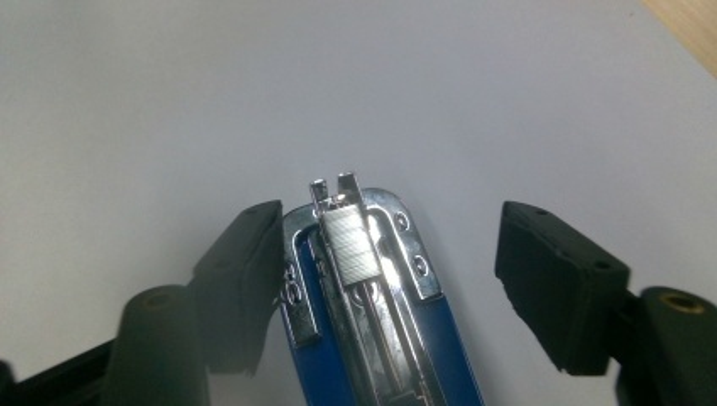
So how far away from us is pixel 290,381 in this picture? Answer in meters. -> 0.127 m
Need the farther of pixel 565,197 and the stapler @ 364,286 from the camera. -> Pixel 565,197
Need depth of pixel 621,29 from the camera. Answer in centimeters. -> 19.6 cm
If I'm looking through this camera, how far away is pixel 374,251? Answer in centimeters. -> 11.2 cm
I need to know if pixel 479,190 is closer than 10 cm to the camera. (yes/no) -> No
